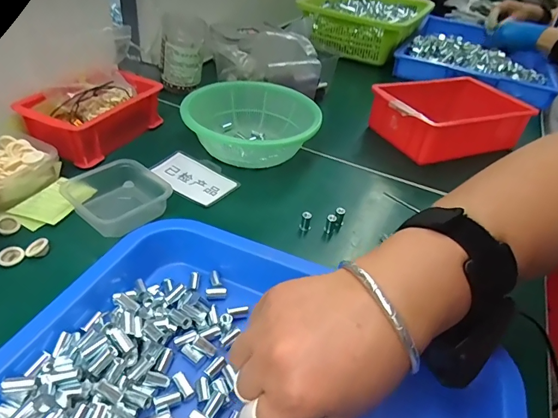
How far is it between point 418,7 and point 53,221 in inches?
39.64

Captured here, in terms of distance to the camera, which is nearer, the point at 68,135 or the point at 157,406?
the point at 157,406

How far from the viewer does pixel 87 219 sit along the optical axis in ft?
1.191

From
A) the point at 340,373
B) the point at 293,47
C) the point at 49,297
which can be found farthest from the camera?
the point at 293,47

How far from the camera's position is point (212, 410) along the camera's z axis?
247mm

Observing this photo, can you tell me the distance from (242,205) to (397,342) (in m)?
0.267

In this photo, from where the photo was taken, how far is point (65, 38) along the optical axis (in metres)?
0.473

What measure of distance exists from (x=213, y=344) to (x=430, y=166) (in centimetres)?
39.5

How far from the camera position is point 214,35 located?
27.16 inches

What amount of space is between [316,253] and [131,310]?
0.182 metres

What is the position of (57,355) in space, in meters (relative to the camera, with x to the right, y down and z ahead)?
(-0.138, 0.091, 0.249)

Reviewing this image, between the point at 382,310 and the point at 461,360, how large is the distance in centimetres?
7.1

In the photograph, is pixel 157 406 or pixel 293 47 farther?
pixel 293 47

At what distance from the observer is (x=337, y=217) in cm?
40.9

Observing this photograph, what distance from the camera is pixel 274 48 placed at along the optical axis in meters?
0.574

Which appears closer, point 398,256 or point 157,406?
point 398,256

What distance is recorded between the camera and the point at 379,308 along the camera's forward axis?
0.659 feet

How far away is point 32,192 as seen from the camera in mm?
396

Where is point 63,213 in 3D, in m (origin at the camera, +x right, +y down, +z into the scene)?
(-0.201, 0.005, 0.377)

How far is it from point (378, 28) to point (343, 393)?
0.761 m

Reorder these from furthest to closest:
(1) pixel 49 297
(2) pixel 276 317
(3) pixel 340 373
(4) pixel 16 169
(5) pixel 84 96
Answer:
(5) pixel 84 96
(4) pixel 16 169
(1) pixel 49 297
(2) pixel 276 317
(3) pixel 340 373

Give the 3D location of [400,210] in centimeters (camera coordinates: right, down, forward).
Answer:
(13.4, 0.2, 44.8)

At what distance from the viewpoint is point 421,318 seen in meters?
0.206
